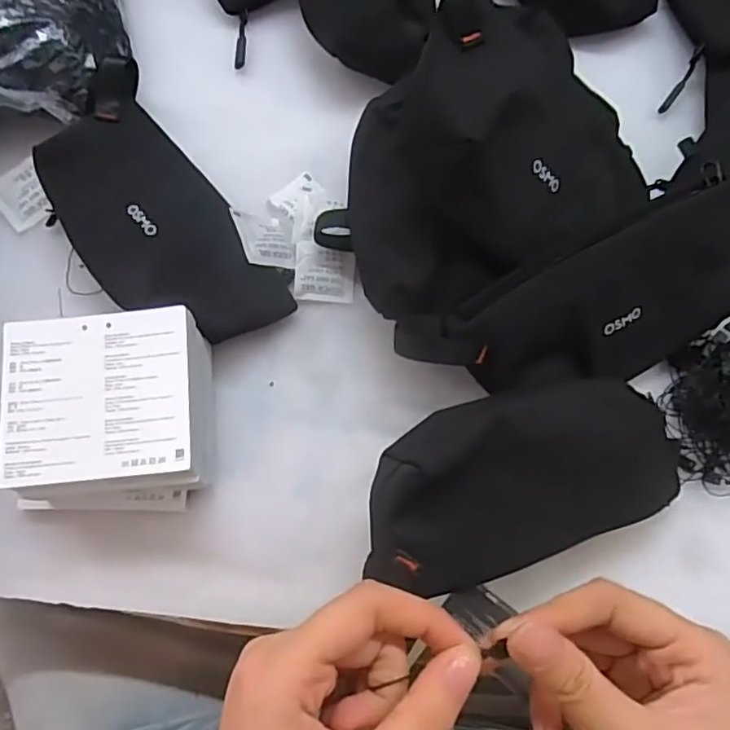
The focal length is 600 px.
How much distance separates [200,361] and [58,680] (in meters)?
0.234

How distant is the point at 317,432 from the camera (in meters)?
0.382

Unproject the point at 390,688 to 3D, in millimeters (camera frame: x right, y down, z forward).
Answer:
(9, 113, 211)

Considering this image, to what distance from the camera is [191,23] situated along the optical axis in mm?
445

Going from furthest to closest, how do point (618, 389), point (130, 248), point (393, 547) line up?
point (130, 248), point (618, 389), point (393, 547)

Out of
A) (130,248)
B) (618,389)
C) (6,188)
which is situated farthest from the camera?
(6,188)

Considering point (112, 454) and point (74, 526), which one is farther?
point (74, 526)

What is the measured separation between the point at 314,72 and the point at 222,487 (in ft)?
1.005

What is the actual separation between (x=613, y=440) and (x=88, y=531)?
1.026 ft

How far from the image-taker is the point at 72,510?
1.197 feet

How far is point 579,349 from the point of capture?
35.6 centimetres

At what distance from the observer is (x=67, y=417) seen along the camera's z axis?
1.057ft

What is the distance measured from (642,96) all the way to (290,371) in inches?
12.88

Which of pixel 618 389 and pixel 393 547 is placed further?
pixel 618 389

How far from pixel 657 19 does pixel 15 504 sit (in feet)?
1.821

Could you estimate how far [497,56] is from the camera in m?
0.302

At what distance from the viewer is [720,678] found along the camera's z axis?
21.0 centimetres

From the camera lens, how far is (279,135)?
1.431 ft

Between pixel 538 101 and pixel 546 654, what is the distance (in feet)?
0.896

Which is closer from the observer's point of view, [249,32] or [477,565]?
[477,565]

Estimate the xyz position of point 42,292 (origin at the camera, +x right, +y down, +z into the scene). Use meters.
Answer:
(-0.214, -0.048, 0.402)

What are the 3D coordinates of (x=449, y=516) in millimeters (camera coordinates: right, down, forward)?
(41, 73, 291)

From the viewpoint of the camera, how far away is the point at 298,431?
15.06 inches
